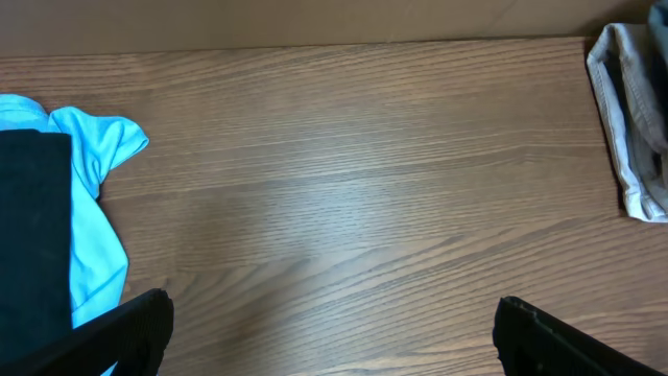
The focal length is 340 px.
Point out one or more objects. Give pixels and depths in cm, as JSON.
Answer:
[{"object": "table", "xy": [334, 339], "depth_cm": 37.1}]

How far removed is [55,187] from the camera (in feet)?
1.05

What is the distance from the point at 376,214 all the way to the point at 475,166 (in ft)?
0.48

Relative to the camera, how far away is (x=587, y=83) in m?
0.48

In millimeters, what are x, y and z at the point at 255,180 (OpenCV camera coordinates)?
(-91, -10, 386)

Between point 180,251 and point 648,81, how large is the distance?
1.951ft

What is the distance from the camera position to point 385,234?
39.9cm

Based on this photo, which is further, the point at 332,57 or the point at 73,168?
the point at 332,57

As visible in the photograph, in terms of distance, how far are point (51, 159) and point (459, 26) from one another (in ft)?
1.56

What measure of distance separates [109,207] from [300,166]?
0.21 metres

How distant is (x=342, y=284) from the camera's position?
38.2 cm

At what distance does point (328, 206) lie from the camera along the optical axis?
1.291ft

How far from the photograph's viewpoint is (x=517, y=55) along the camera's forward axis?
1.529 feet

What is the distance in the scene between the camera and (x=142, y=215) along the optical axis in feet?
1.19

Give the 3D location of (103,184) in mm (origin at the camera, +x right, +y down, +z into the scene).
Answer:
(-248, -5, 360)

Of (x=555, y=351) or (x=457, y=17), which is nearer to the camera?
(x=555, y=351)

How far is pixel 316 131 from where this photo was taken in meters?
0.41
